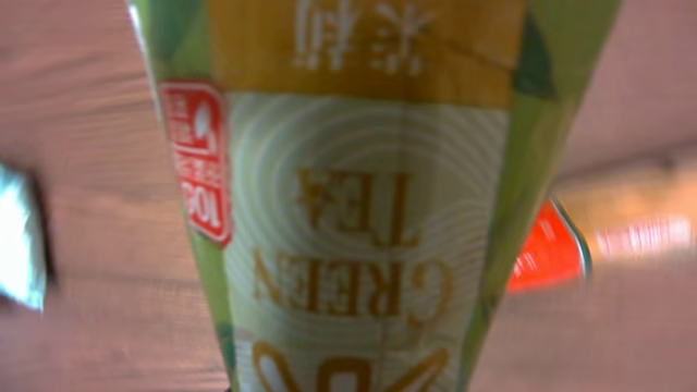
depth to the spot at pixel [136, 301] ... 33 centimetres
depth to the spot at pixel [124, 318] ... 34 centimetres
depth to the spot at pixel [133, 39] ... 27 centimetres
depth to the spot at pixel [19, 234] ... 30 centimetres
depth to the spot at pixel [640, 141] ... 25 centimetres
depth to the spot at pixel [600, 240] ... 26 centimetres
